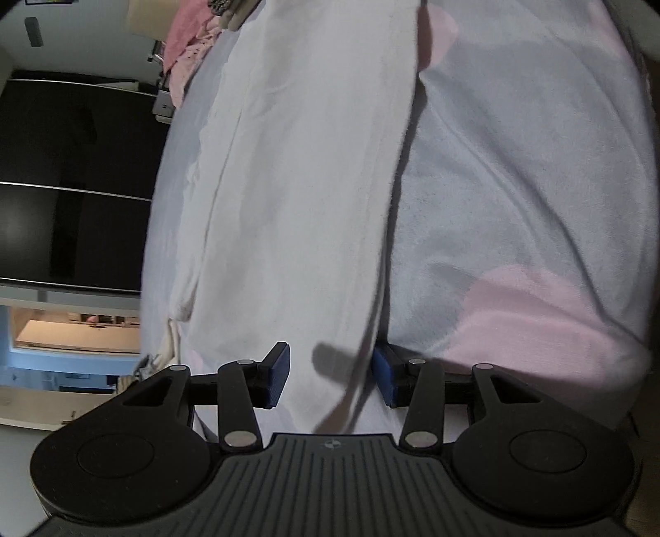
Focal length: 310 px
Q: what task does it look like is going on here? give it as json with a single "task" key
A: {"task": "handling or folding a white cloth item"}
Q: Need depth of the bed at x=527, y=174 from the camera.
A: 9.2 cm or so.
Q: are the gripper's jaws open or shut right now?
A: open, with a gap
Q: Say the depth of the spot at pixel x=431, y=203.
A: 12.5 cm.
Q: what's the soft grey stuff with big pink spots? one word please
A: bedding
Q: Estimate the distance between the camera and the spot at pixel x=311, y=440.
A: Around 6.2 cm.
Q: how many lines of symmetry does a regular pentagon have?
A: a regular pentagon has five lines of symmetry.
